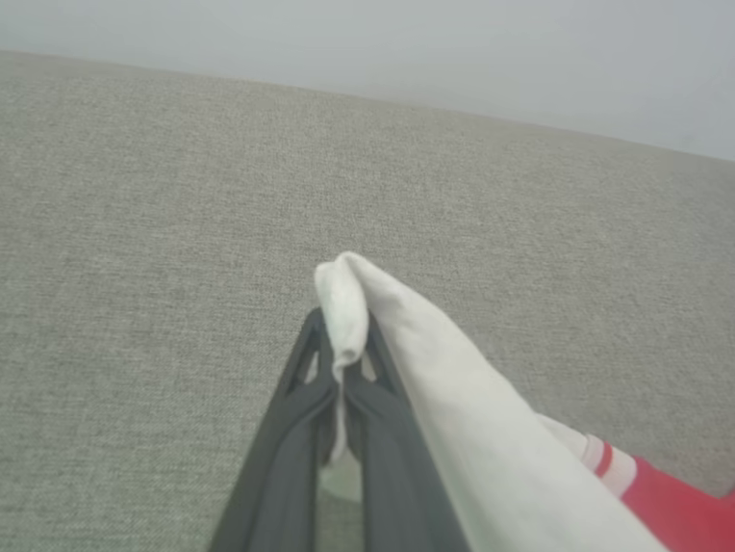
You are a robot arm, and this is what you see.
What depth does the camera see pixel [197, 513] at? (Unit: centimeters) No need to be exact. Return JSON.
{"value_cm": 13}
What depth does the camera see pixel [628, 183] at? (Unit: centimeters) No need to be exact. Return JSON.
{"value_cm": 31}
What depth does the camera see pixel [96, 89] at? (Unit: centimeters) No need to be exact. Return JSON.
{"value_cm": 29}
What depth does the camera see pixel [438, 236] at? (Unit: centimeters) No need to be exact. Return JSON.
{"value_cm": 24}
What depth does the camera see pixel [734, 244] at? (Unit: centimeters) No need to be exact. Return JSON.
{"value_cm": 29}
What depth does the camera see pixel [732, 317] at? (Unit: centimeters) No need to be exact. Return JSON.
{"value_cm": 24}
